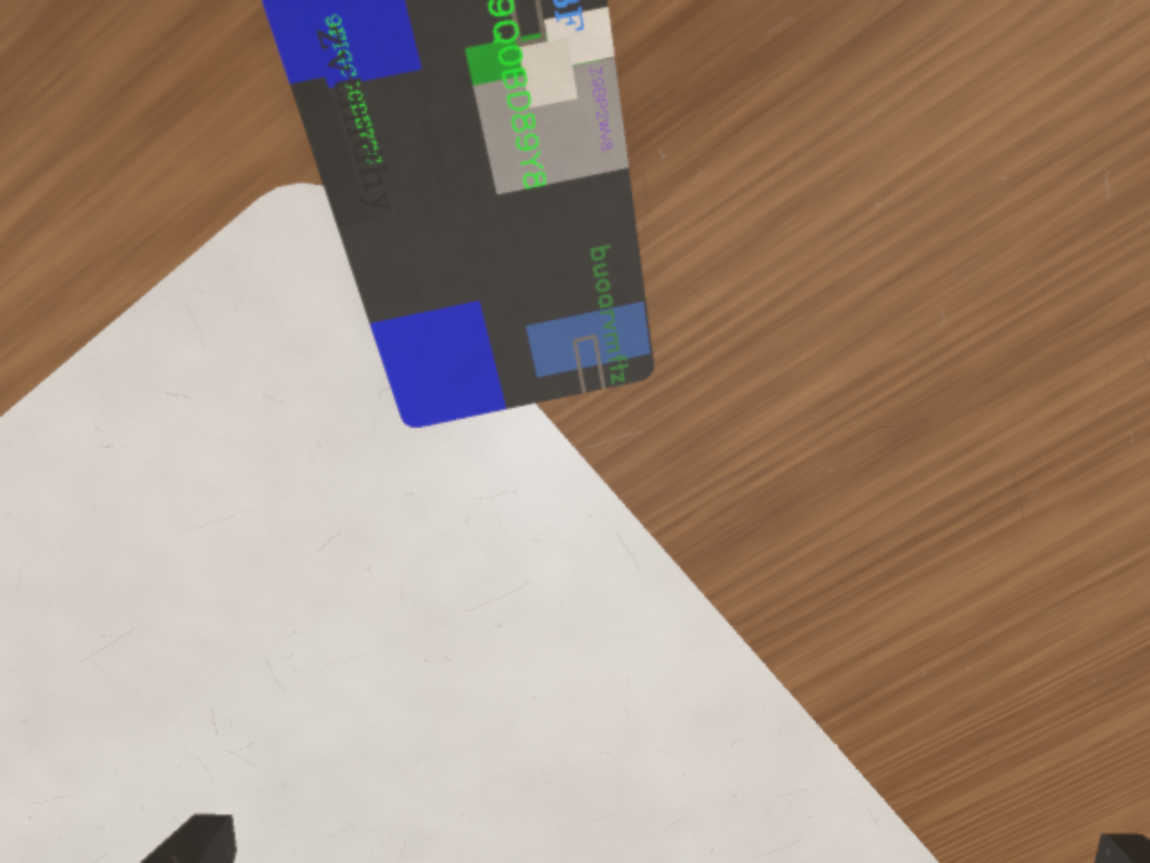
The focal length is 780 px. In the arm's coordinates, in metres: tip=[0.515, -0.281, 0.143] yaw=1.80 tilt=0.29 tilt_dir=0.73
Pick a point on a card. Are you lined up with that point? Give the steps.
Card: at (477, 193)
Where the gripper would land: (568, 436)
Error right in the picture ≈ -0.016 m
Error up in the picture ≈ 0.053 m
Picture right, in the arm's axes = (cos(yaw), sin(yaw)) = (cos(1.80), sin(1.80)) = (-0.227, 0.974)
Picture up, in the arm's axes = (-sin(yaw), cos(yaw)) = (-0.974, -0.227)
Move = error right × picture right + error up × picture up = -0.016 × (-0.227, 0.974) + 0.053 × (-0.974, -0.227) = (-0.048, -0.028) m
New position = tip + move = (0.515, -0.281) + (-0.048, -0.028) = (0.467, -0.309) m
Distance to move = √((-0.048)² + (-0.028)²) = 0.056 m
Lined up (within 0.02 m)? 0.056 ≥ 0.02, so no
